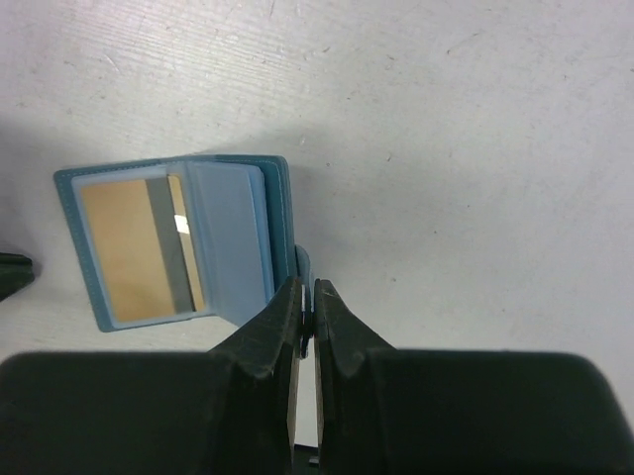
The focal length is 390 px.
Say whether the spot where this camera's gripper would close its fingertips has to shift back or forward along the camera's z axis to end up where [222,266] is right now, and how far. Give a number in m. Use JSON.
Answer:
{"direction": "forward", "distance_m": 0.061}

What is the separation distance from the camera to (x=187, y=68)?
0.212m

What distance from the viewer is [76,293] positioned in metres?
0.243

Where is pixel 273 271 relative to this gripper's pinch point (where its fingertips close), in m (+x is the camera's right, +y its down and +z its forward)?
(-0.016, -0.002, 0.032)

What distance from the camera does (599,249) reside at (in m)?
0.272

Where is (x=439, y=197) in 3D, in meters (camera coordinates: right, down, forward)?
(0.079, -0.025, 0.249)

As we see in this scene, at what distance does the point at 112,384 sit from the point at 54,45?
0.779 feet

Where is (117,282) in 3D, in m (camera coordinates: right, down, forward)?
(-0.118, 0.028, 0.231)

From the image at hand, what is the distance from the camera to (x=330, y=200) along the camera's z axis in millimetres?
242

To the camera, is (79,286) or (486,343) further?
(486,343)

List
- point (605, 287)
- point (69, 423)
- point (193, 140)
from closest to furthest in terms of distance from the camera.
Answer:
1. point (69, 423)
2. point (193, 140)
3. point (605, 287)

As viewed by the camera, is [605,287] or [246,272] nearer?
[246,272]

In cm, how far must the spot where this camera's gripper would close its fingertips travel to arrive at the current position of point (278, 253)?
3.4

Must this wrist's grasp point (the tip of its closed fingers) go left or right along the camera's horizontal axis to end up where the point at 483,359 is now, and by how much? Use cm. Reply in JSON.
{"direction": "right", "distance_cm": 1.7}

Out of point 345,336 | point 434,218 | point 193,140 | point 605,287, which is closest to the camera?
point 345,336

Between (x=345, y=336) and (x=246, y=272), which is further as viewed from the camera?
(x=246, y=272)

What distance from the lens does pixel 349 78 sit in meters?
0.222

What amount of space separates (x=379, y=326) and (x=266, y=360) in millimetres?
211

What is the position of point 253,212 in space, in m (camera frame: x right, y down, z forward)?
(-0.027, -0.011, 0.173)

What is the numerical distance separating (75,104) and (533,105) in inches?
10.52

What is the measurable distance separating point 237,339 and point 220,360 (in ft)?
0.169

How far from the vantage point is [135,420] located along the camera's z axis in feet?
0.097

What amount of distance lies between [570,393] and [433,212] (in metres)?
0.229

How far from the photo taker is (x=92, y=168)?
0.726 feet

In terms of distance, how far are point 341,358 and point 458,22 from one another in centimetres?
22.0

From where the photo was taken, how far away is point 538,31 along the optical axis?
22.5 centimetres

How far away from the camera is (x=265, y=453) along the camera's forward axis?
6.1 cm
